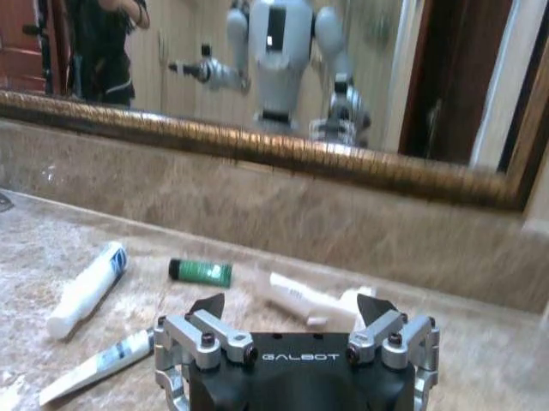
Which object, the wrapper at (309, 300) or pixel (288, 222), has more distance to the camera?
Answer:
pixel (288, 222)
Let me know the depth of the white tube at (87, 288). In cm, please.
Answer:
37.2 cm
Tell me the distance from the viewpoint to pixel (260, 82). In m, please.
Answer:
1.324 m
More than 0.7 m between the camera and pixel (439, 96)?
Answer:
yes
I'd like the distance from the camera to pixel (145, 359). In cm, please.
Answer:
33.6 cm
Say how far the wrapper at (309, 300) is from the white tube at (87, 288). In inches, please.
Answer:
11.9 in
